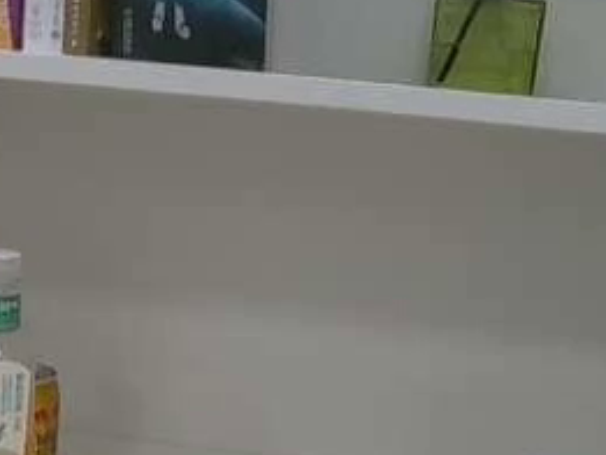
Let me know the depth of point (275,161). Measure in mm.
806 millimetres
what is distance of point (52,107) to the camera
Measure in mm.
814 millimetres
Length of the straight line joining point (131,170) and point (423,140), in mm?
258 millimetres
